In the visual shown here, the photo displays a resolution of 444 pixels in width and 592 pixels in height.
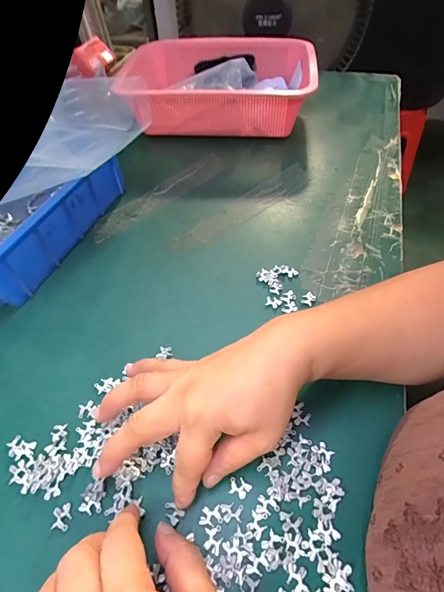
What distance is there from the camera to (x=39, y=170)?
37.7 centimetres

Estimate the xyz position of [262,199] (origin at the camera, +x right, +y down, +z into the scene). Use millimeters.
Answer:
(52, -124, 436)

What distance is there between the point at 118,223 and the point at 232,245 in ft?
0.496

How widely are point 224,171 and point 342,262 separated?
0.225 meters

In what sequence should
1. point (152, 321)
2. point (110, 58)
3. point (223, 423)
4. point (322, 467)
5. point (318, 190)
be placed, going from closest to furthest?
point (223, 423)
point (322, 467)
point (152, 321)
point (318, 190)
point (110, 58)

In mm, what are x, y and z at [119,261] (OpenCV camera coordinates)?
(-117, -40, 386)

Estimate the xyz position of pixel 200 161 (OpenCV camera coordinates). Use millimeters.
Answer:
(-32, -199, 501)

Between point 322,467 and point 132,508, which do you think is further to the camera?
point 322,467

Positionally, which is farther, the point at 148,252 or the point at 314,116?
the point at 314,116

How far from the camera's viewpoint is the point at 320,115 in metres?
0.572

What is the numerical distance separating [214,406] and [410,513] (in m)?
0.120

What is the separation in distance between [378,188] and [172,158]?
0.295 metres

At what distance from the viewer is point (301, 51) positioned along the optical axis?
0.533m

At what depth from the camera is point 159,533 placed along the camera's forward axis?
20.9 centimetres

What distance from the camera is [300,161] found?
492mm

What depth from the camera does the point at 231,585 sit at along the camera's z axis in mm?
209

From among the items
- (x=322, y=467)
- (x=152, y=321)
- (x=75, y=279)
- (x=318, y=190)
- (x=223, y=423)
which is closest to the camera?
(x=223, y=423)

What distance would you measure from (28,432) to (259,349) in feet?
0.670

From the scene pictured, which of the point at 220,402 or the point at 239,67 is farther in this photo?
the point at 239,67

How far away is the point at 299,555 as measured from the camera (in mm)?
217

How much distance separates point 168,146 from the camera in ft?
1.723

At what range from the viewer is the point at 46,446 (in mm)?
265

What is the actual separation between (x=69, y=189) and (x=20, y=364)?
0.186 metres
